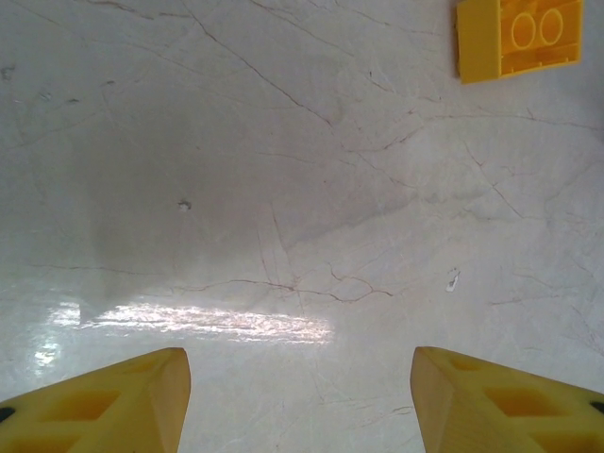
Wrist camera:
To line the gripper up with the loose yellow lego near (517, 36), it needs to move 8.7 cm right.
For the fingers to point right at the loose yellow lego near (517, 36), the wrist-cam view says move up.
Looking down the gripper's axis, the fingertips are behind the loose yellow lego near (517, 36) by 9.5 cm.
